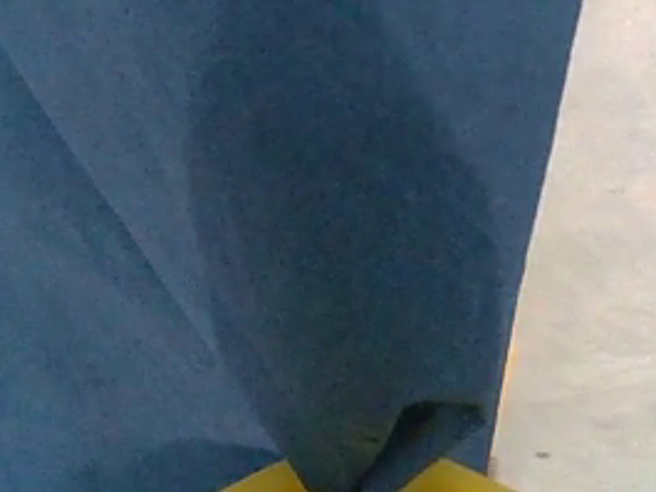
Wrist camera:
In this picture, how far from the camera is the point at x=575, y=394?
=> I'd estimate 35.5 centimetres.
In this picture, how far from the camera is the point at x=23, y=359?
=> I'd estimate 13.1 centimetres.
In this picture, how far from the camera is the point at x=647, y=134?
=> I'd estimate 37.1 centimetres.
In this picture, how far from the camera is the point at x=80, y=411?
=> I'd estimate 12.7 centimetres.
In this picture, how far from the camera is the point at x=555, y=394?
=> I'd estimate 35.5 centimetres.
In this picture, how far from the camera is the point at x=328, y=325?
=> I'd estimate 8.5 centimetres.
